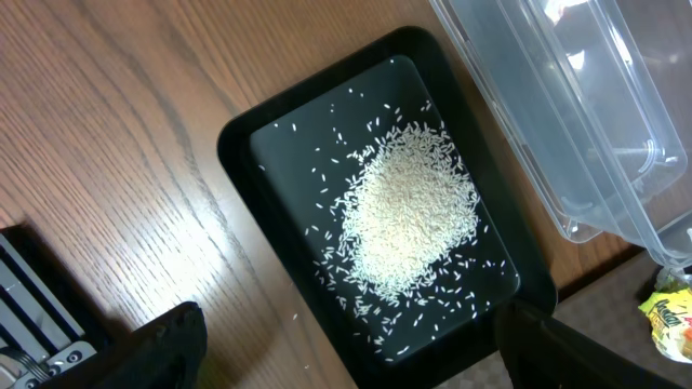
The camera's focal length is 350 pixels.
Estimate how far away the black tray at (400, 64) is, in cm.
31.0
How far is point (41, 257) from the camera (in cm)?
29.1
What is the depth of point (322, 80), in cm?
27.6
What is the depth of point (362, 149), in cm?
30.4
